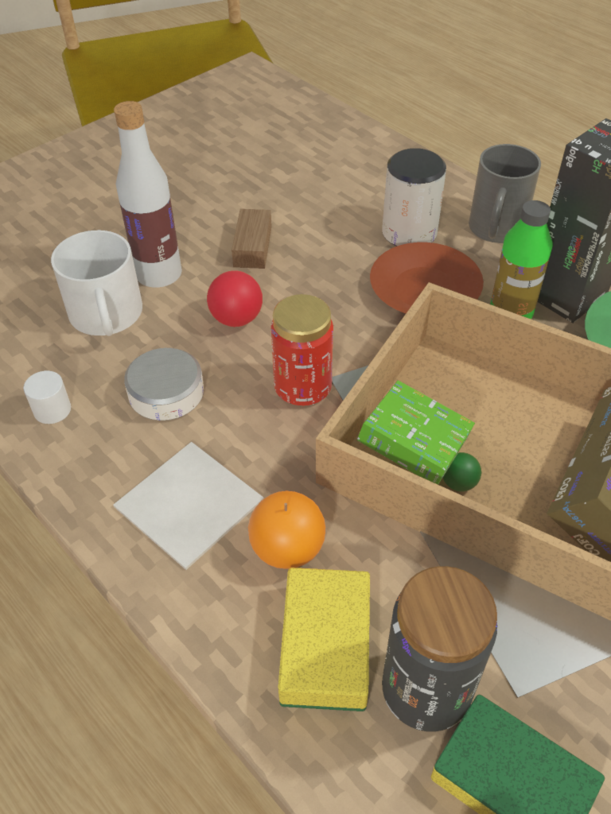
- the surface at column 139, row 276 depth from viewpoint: 105.6cm.
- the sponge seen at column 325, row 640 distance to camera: 71.3cm.
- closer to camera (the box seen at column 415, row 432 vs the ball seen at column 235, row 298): The box.
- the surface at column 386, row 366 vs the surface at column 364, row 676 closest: The surface at column 364, row 676.
